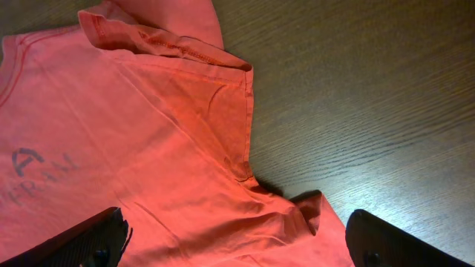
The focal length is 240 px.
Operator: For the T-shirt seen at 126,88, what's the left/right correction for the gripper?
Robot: Left: 125 millimetres.
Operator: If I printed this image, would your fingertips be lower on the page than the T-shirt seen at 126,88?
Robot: Yes.
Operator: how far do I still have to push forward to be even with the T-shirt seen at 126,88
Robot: 196 millimetres.
